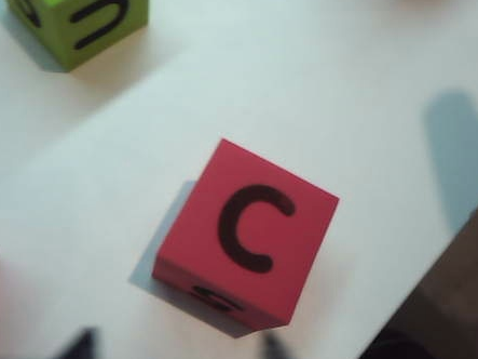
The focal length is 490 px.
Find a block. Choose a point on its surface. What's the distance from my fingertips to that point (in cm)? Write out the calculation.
Where the fingertips would meet: at (178, 347), depth ~ 9.5 cm
Block: at (240, 247), depth ~ 17.0 cm
Ahead = object depth - fingertip depth = 17.0 - 9.5 = 7.5 cm
Right of the fingertips ~ 1.4 cm
Down from the fingertips ~ -0.4 cm
Distance = sqrt(ahead**2 + right**2 + down**2) = sqrt(7.5**2 + 1.4**2 + (-0.4)**2) = 7.6 cm
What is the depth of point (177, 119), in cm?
24.1
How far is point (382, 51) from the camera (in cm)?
27.9
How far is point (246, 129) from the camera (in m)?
0.245
